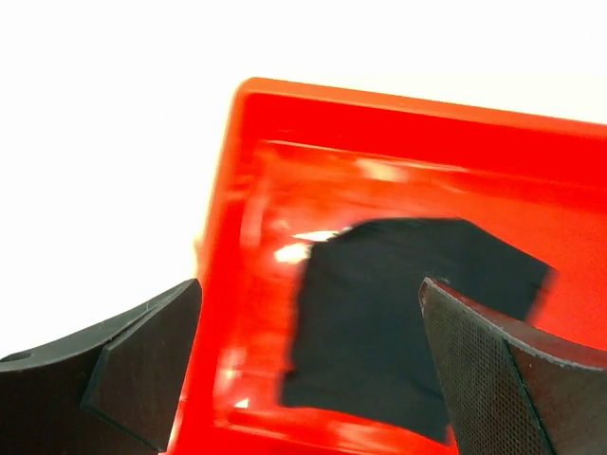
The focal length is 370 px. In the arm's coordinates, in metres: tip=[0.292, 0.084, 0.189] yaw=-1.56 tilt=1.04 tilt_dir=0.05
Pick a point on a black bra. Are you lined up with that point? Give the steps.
Black bra: at (399, 322)
Spot straight below the gripper: (323, 286)
Gap right in the picture: about 0.063 m
Gap up in the picture: about -0.030 m
Picture right, in the arm's axes = (cos(yaw), sin(yaw)) = (cos(-1.56), sin(-1.56)) = (0.011, -1.000)
Picture up, in the arm's axes = (-sin(yaw), cos(yaw)) = (1.000, 0.011)
Move = gap right * picture right + gap up * picture up = 0.063 * (0.011, -1.000) + (-0.030) * (1.000, 0.011) = (-0.029, -0.063) m
Target = tip + move = (0.292, 0.084) + (-0.029, -0.063) = (0.263, 0.021) m
Distance to move = sqrt((-0.029)^2 + (-0.063)^2) = 0.069 m
Lined up (within 0.02 m)? 0.069 >= 0.02, so no
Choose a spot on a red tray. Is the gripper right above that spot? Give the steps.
Red tray: at (256, 191)
Spot straight below the gripper: (323, 286)
Gap right in the picture: about -0.058 m
Gap up in the picture: about 0.084 m
Picture right, in the arm's axes = (cos(yaw), sin(yaw)) = (cos(-1.56), sin(-1.56)) = (0.011, -1.000)
Picture up, in the arm's axes = (-sin(yaw), cos(yaw)) = (1.000, 0.011)
Move = gap right * picture right + gap up * picture up = -0.058 * (0.011, -1.000) + 0.084 * (1.000, 0.011) = (0.083, 0.059) m
Target = tip + move = (0.292, 0.084) + (0.083, 0.059) = (0.375, 0.143) m
Distance to move = sqrt(0.083^2 + 0.059^2) = 0.102 m
Lined up (within 0.02 m)? 0.102 >= 0.02, so no
